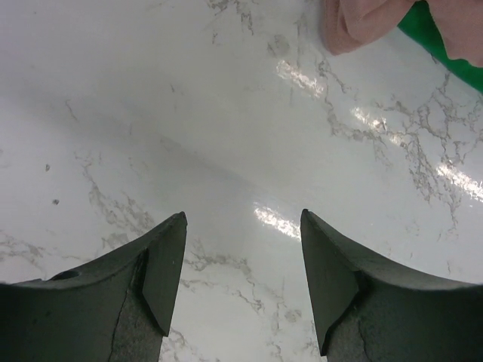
If you want to line up with the pink fabric @ <355, 23>, is it a left or a right move?
Right.
If you want to line up with the green cloth @ <418, 26>, is it a left or a right move?
Right.
Estimate how much forward motion is left before the fingertips draw even with the pink fabric @ <355, 23>.
Approximately 6.9 centimeters.
By how much should the gripper move forward to bring its tips level with the green cloth @ <418, 26>?
Approximately 9.6 centimeters.
